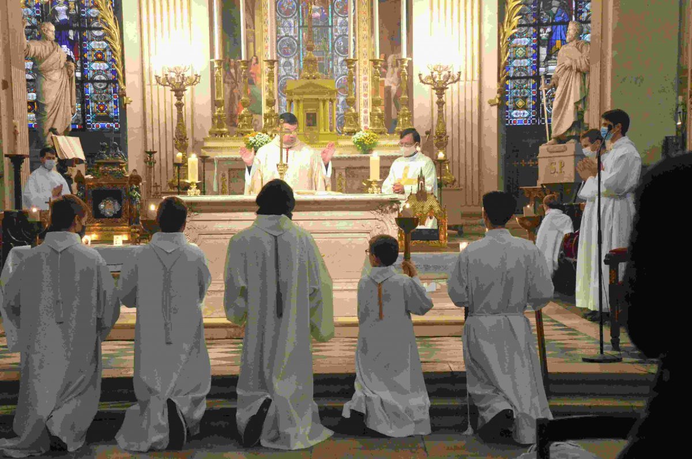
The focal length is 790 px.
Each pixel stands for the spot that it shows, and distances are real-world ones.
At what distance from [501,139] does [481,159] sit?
2.71m

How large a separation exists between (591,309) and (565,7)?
12.4 metres

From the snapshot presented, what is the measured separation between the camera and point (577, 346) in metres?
6.60

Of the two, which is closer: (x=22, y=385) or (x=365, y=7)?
(x=22, y=385)

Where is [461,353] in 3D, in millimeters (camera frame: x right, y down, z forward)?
(923, 989, 6270)

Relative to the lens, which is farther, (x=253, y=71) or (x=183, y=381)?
(x=253, y=71)

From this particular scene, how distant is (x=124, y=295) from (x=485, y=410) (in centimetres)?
229

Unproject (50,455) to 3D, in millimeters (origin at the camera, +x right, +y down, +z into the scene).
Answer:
(-1703, 1302, 4527)

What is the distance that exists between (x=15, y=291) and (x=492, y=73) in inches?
471

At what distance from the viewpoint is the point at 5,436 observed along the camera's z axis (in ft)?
16.3

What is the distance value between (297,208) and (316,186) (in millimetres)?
1515

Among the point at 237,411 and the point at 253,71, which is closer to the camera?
the point at 237,411

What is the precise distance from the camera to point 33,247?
486cm

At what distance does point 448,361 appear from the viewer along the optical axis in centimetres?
583

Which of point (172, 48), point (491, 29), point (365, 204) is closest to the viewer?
point (365, 204)

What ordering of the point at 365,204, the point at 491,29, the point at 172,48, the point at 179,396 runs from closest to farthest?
the point at 179,396, the point at 365,204, the point at 172,48, the point at 491,29

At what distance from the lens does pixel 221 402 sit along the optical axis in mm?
5352

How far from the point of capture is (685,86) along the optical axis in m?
10.0

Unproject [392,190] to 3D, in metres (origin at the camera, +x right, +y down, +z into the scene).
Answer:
(0.59, -0.49, 10.06)

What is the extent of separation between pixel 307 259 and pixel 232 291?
0.50 metres

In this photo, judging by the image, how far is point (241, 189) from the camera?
46.1 feet

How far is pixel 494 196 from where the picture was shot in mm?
4586

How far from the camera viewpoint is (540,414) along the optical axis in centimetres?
461
